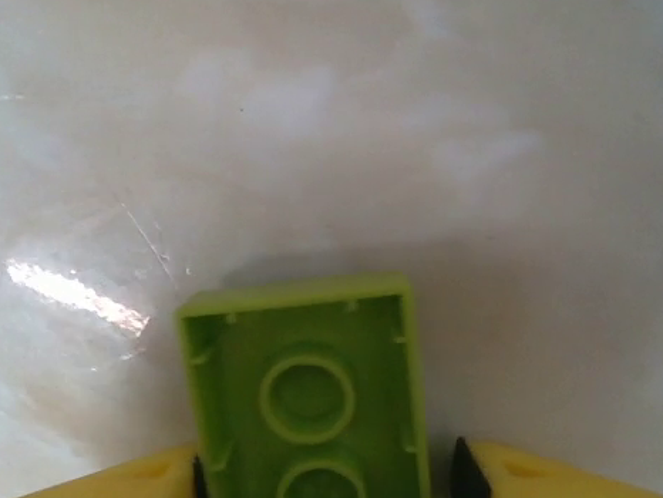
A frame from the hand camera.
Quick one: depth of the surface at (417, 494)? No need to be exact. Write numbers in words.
Eight centimetres.
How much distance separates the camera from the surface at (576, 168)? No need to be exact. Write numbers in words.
Eight centimetres.
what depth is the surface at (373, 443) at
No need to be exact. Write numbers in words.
Eight centimetres.
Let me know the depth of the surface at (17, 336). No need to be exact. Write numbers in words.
Nine centimetres.
